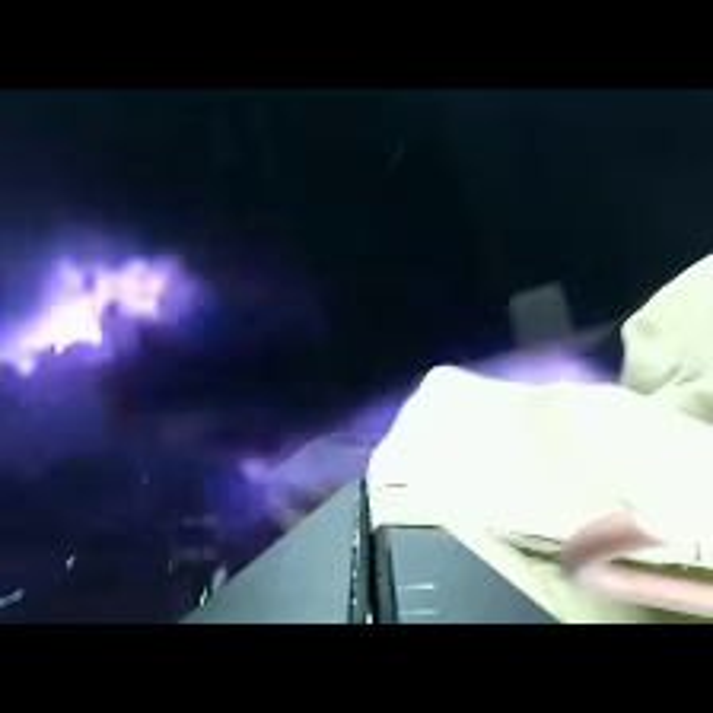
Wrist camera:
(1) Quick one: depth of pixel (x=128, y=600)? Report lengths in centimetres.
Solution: 37.8
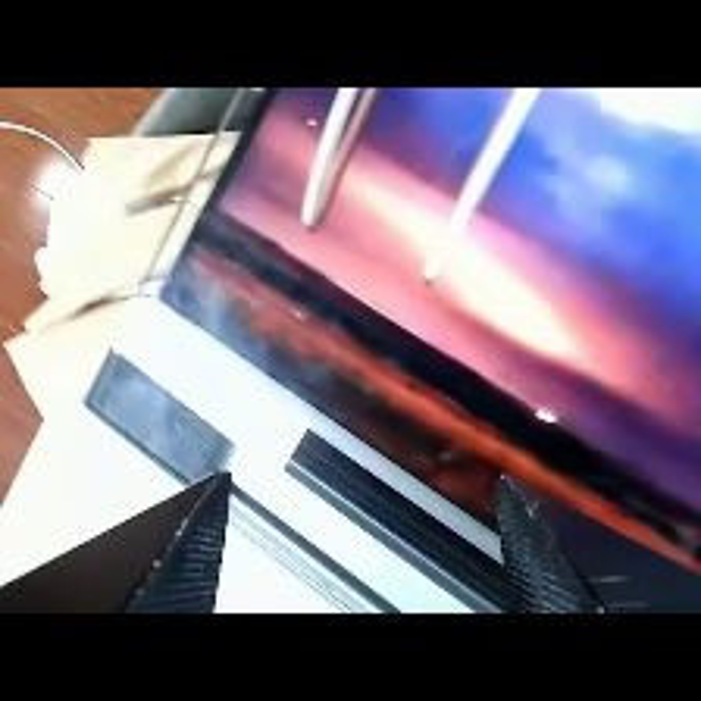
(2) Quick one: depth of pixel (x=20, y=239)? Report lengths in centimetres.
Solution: 51.7
